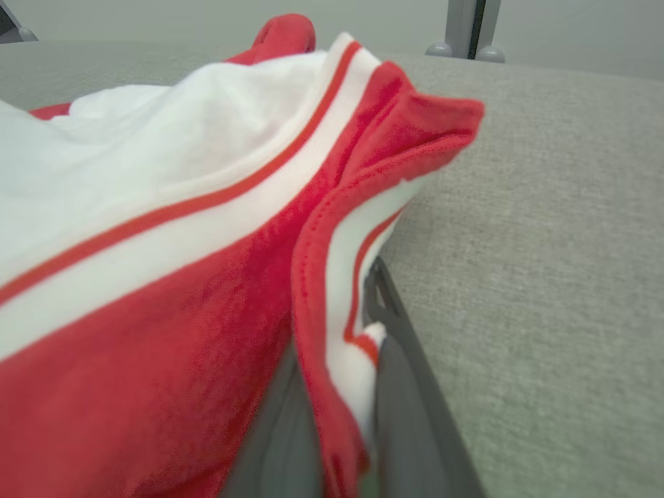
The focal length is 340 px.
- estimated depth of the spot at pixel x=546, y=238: 4.5 inches
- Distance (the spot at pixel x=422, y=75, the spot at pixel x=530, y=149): 3.5 inches
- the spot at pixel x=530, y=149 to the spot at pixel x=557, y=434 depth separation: 2.4 inches
